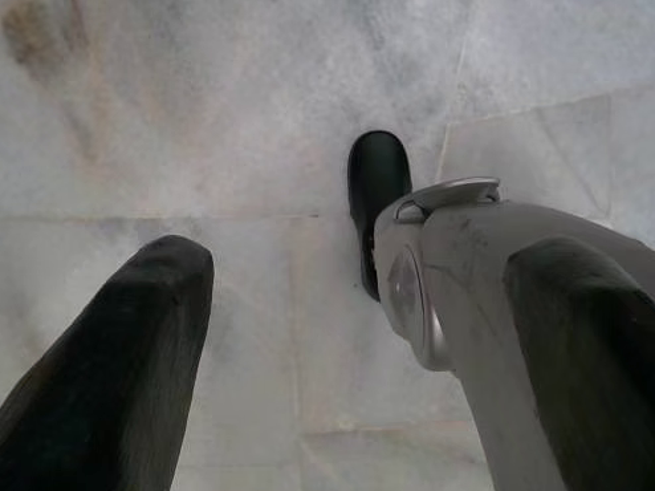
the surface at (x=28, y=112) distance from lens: 59.4 cm
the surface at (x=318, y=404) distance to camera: 65.8 cm
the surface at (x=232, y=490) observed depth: 67.8 cm
